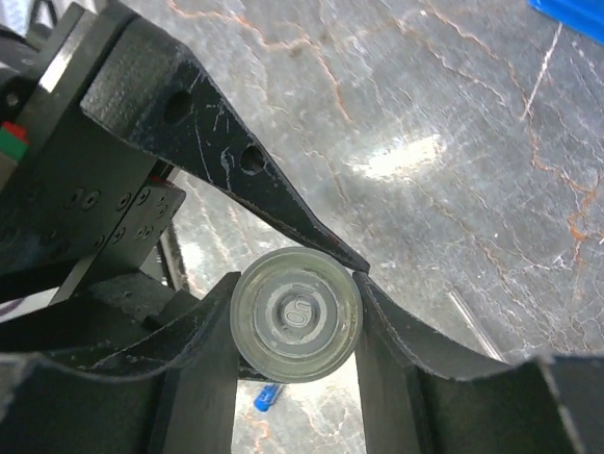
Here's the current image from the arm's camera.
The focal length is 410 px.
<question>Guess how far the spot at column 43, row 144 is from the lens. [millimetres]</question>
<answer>80 mm</answer>
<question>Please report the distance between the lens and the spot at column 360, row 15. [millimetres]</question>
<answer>304 mm</answer>
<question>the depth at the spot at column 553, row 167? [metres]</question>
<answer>0.252 m</answer>
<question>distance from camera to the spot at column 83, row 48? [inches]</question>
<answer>3.1 in</answer>
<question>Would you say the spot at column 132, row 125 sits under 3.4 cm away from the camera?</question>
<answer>no</answer>
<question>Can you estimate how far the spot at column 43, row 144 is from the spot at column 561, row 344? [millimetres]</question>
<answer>285 mm</answer>
